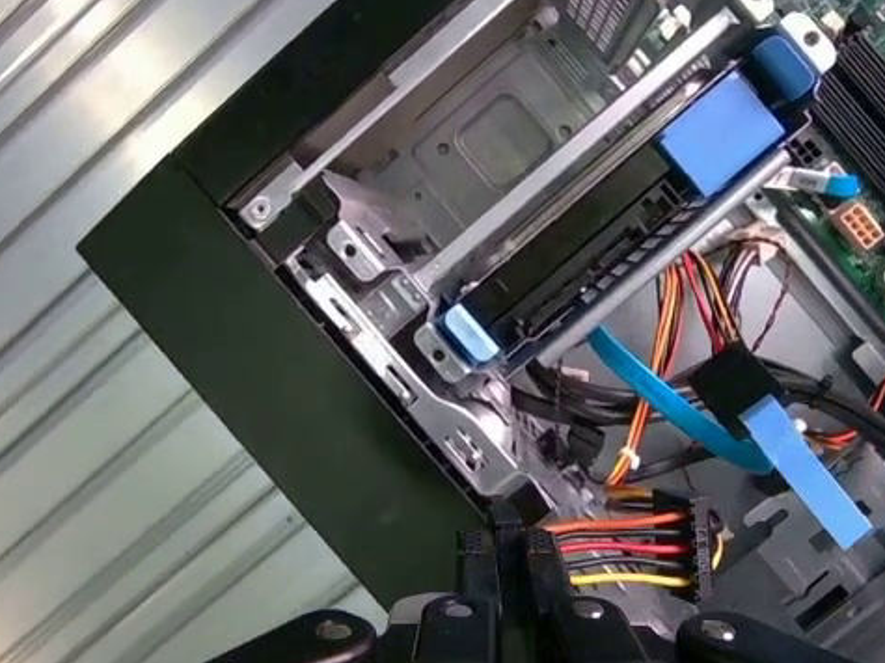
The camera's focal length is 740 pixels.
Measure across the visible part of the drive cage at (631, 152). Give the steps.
Physical size ≈ 14.0 cm
Edges: (379, 377), (788, 13)
Size in the image = sqrt((788 - 379)^2 + (377 - 13)^2) = 548 px
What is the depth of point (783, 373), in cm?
29.1
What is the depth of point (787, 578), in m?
0.290
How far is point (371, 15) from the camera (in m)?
0.176
